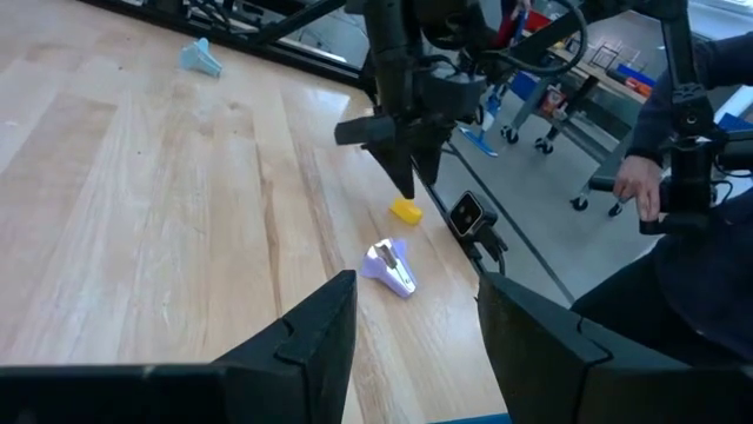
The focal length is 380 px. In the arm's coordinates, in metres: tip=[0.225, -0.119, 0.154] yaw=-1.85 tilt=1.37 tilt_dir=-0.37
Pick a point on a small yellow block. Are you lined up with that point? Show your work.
Small yellow block: pixel (408, 212)
Spot straight below the gripper: below the picture
Error right in the picture ~ 0.086 m
Error up in the picture ~ 0.296 m
Picture right, in the arm's axes = (cos(yaw), sin(yaw)) = (cos(-1.85), sin(-1.85)) = (-0.276, -0.961)
Picture up, in the arm's axes = (-sin(yaw), cos(yaw)) = (0.961, -0.276)
Move = error right * picture right + error up * picture up = 0.086 * (-0.276, -0.961) + 0.296 * (0.961, -0.276) = (0.261, -0.164) m
New position = tip + move = (0.225, -0.119) + (0.261, -0.164) = (0.486, -0.283) m
Length of the move = sqrt(0.261**2 + (-0.164)**2) = 0.308 m
Lined up (within 0.02 m)? 0.308 >= 0.02, so no
